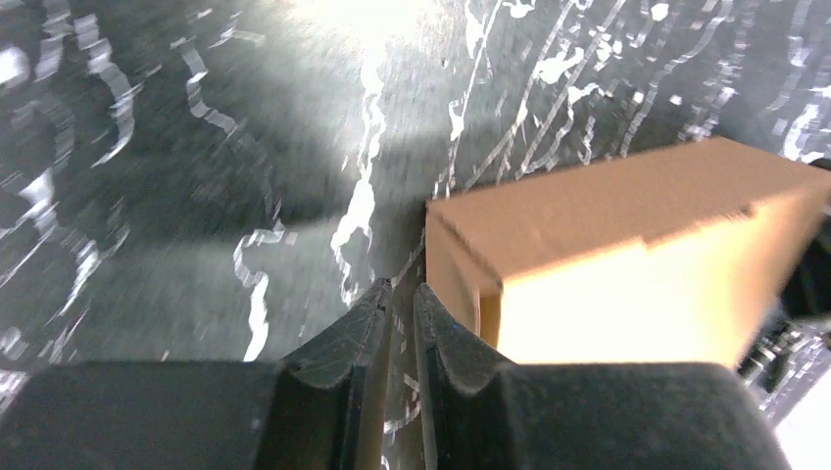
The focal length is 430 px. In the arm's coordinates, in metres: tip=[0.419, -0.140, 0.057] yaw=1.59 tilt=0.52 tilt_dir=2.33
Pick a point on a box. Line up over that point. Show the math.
Box: at (618, 259)
Going straight down, the gripper lands at: (366, 238)
Error right in the image ≈ 0.074 m
Error up in the image ≈ 0.008 m (measured parallel to the ground, though from here the point appears below the landing spot)
Image right, in the arm's axes = (cos(yaw), sin(yaw)) = (cos(1.59), sin(1.59)) = (-0.019, 1.000)
Image up, in the arm's axes = (-sin(yaw), cos(yaw)) = (-1.000, -0.019)
Move = error right * image right + error up * image up = 0.074 * (-0.019, 1.000) + 0.008 * (-1.000, -0.019) = (-0.009, 0.074) m
Target = tip + move = (0.419, -0.140) + (-0.009, 0.074) = (0.410, -0.066) m
Length of the move = sqrt((-0.009)^2 + 0.074^2) = 0.075 m
Lined up to begin with (within 0.02 m)? 0.075 >= 0.02, so no
